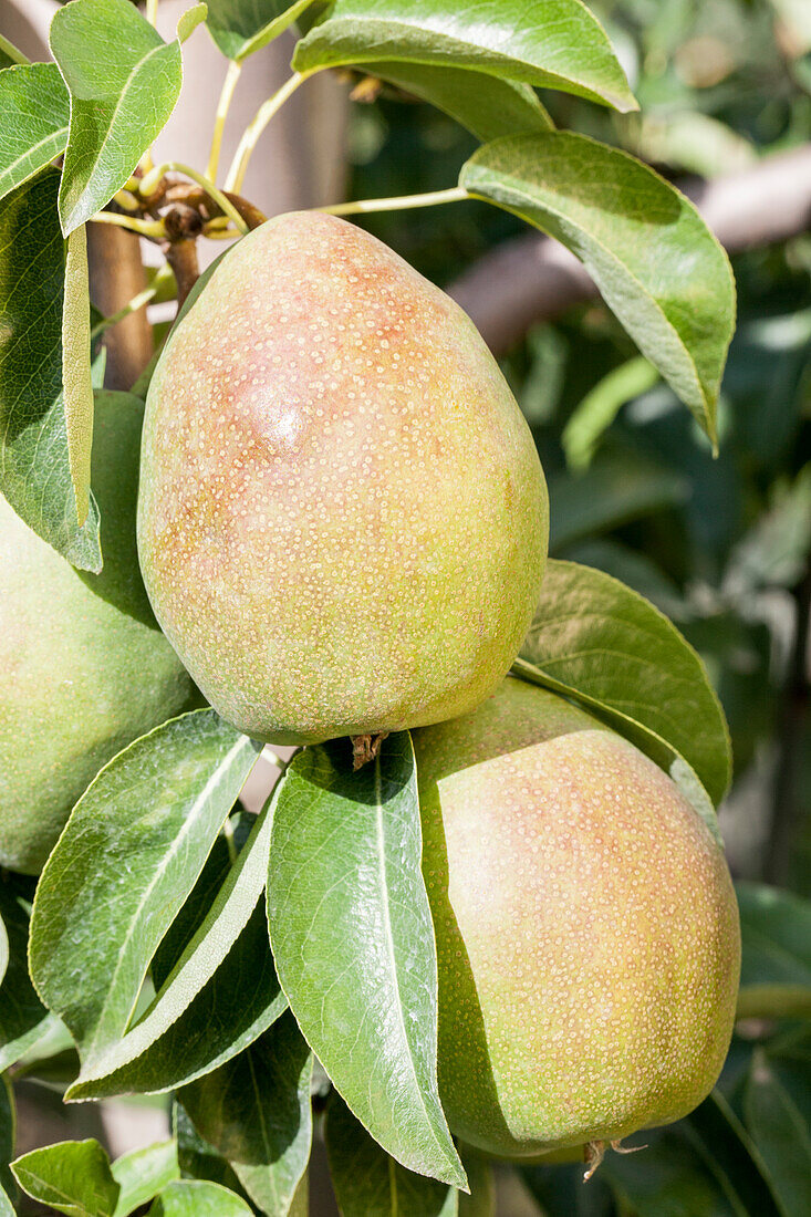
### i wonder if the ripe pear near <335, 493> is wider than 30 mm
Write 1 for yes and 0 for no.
1

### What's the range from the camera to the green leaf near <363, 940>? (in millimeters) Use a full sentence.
Relative to the camera, the green leaf near <363, 940> sits at a depth of 318 mm.

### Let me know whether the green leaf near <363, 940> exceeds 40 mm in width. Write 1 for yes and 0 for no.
0

